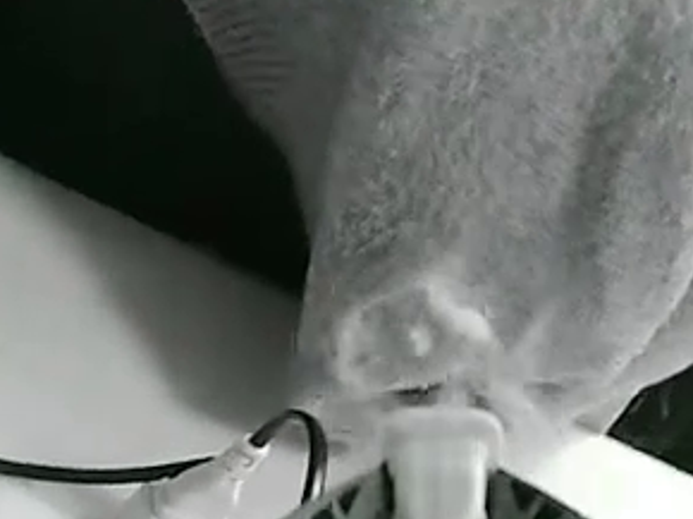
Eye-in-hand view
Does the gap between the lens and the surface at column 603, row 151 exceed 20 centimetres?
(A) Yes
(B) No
A
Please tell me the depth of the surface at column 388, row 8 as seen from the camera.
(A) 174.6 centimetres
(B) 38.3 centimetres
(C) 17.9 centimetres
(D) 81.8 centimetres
B
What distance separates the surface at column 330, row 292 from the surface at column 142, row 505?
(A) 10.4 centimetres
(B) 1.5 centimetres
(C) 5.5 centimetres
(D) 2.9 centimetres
A
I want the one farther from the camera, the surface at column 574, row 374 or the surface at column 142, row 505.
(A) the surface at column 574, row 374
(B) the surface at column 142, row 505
A
